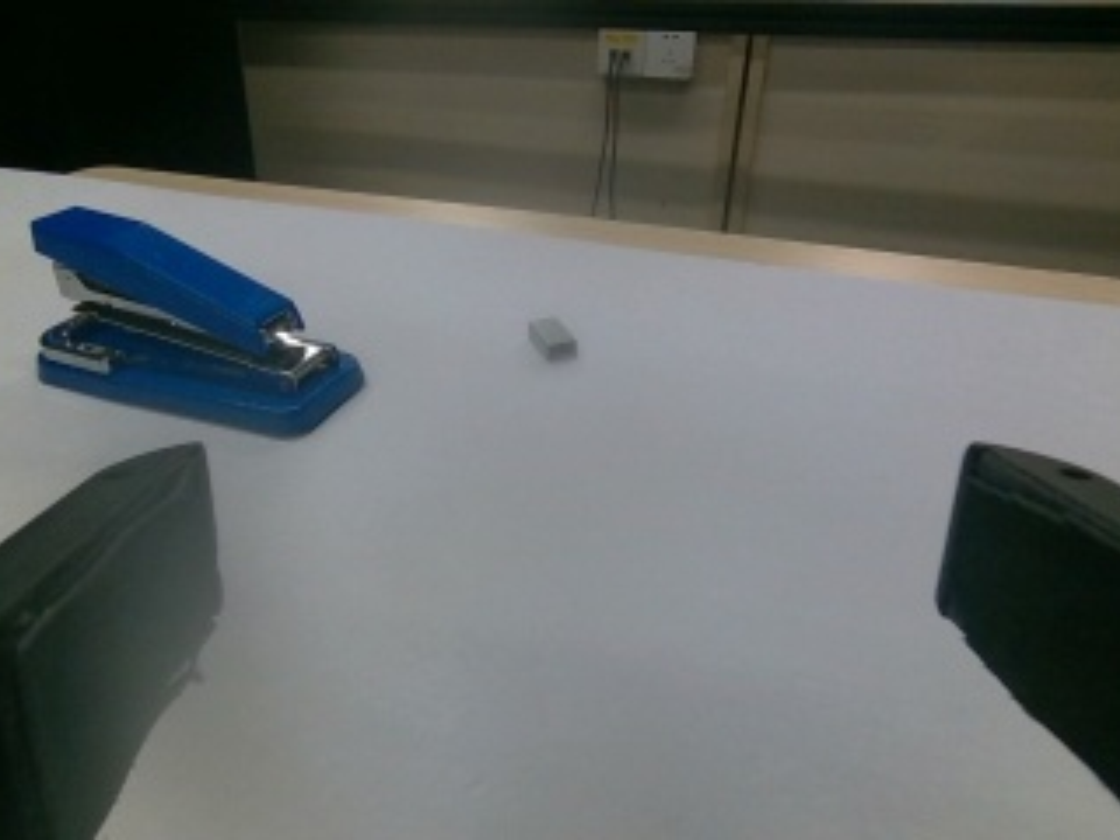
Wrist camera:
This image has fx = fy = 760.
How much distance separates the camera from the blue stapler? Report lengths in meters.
roughly 0.286 m
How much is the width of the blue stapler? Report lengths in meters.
roughly 0.059 m
